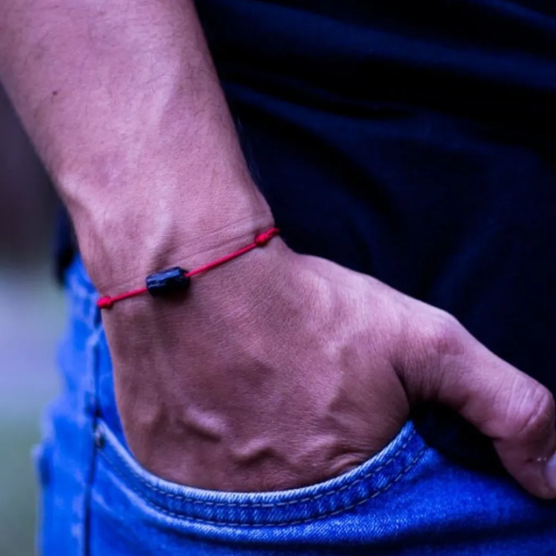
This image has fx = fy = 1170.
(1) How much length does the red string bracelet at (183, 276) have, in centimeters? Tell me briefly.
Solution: It's 6.4 centimetres long.
